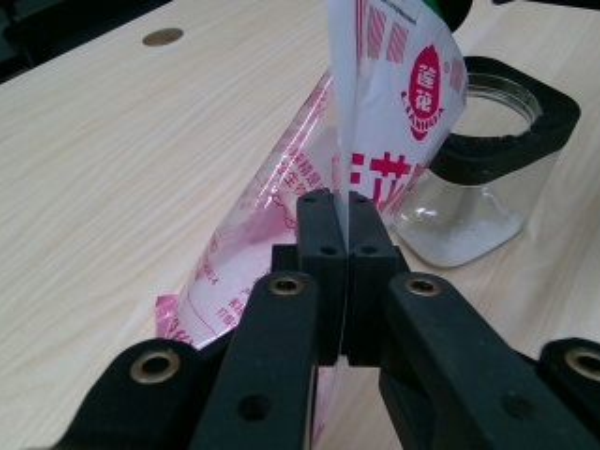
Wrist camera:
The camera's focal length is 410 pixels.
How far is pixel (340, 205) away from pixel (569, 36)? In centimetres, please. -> 42.7 cm.
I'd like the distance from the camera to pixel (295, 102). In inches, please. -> 14.2 in.
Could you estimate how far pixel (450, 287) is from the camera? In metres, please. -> 0.074 m.
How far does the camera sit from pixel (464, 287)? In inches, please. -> 8.6 in.
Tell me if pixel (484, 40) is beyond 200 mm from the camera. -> Yes.
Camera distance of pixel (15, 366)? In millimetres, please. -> 216 mm.
